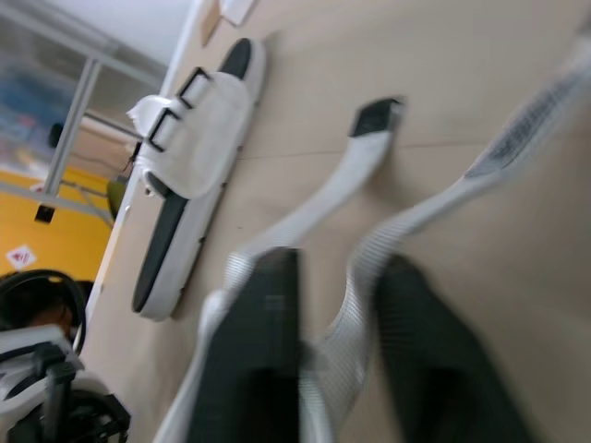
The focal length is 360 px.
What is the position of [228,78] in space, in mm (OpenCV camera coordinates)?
(-54, -114, 288)

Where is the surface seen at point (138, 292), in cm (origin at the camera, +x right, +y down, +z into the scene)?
(-13.7, 6.2, 31.2)

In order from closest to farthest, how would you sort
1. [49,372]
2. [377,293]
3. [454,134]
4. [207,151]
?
[377,293] < [454,134] < [49,372] < [207,151]

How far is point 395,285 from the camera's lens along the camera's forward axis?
0.247 ft

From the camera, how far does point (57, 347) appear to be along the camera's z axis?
24.5cm

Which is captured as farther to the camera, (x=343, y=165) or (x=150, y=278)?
(x=150, y=278)

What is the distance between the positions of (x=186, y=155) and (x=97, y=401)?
0.181 metres

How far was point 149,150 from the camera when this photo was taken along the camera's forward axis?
0.274 meters

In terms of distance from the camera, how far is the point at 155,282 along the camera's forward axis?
11.22 inches

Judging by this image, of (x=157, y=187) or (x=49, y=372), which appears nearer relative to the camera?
(x=49, y=372)

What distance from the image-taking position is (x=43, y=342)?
0.813ft

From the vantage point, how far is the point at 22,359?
237 mm

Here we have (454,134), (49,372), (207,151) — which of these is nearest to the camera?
(454,134)

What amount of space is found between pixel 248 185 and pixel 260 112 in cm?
6.4

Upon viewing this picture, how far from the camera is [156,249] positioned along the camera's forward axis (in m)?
0.309

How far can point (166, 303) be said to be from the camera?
0.290 metres

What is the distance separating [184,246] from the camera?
287mm

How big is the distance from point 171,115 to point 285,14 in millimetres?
134

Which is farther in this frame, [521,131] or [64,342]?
[64,342]

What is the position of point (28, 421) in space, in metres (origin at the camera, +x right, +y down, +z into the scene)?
(-0.152, 0.114, 0.202)

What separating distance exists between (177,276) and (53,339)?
9.4 cm

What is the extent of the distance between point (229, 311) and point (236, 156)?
0.239m

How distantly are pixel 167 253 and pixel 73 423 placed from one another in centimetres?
12.4
